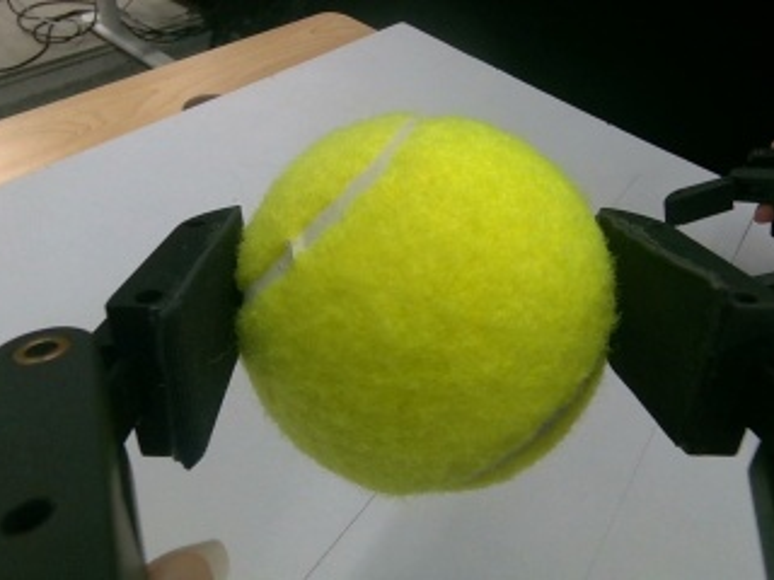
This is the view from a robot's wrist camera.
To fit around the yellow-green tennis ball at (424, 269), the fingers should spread 0.065 metres.
